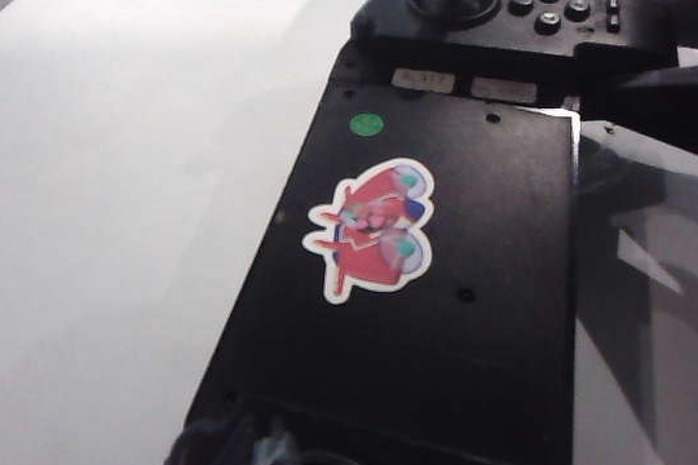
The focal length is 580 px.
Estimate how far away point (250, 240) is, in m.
0.19
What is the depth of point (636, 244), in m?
0.20
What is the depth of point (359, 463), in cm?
11.8
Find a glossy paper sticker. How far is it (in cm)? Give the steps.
Pixel: (371, 243)
Edges: (321, 255), (432, 208)
Apparent span = √((432 − 321)² + (255 − 208)²) = 121 px
Real span ≈ 3.4 cm
Distance = focal length × real span ÷ apparent span = 580 × 3.4 ÷ 121 = 16.3 cm
